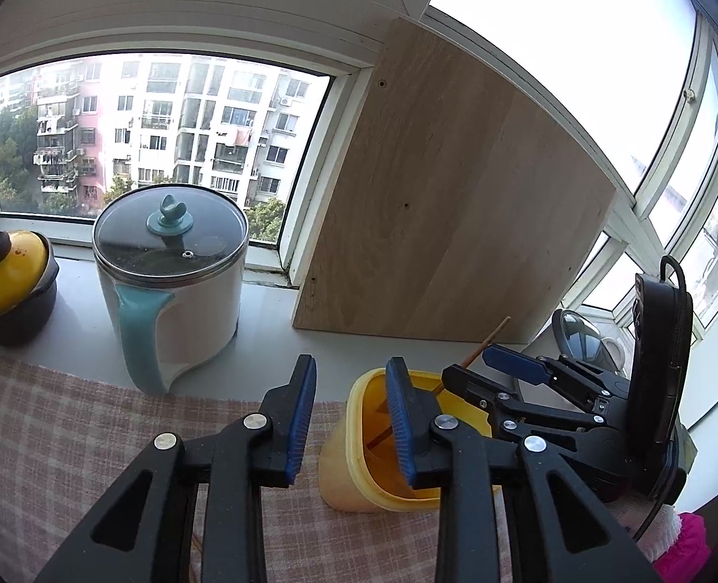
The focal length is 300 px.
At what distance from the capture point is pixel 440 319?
0.475 m

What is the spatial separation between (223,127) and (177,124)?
66 mm

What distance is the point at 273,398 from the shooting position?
8.6 centimetres

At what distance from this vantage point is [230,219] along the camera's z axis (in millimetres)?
286

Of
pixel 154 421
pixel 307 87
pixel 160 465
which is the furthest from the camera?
pixel 307 87

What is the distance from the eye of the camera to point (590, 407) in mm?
140

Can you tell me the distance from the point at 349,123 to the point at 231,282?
0.685 ft

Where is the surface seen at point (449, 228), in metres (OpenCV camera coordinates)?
(0.118, -0.082, 0.373)

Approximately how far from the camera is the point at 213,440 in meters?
0.066

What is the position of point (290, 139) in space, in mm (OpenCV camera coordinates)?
(-93, -208, 364)

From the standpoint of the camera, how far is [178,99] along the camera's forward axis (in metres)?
0.277

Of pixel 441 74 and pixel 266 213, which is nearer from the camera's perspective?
pixel 441 74

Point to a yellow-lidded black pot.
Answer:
(3, 288)

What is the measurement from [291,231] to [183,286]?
0.239 meters

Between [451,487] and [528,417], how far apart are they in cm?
10.1

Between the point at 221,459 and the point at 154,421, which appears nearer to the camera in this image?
the point at 221,459

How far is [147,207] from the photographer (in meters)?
0.244

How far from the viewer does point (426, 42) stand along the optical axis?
0.225 m
